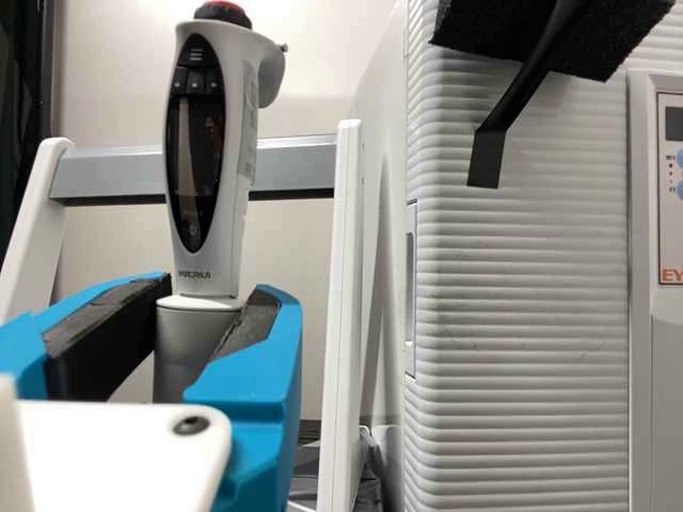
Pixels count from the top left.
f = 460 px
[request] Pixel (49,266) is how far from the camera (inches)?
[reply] 15.9 inches.
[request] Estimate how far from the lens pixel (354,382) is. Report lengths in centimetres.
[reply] 31.2 centimetres.
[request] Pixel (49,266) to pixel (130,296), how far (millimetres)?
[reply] 348 millimetres.
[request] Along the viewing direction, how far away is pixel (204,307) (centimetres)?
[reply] 12.3 centimetres.
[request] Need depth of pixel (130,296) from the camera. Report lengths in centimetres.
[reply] 11.8 centimetres.
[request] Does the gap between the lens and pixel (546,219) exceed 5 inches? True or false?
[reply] True.
